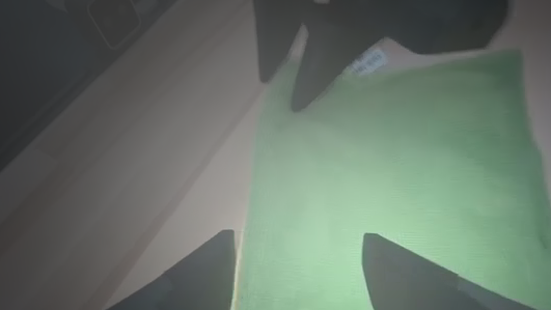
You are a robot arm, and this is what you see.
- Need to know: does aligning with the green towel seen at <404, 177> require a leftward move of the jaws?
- no
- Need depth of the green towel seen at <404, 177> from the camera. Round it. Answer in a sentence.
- I'd say 9 in.
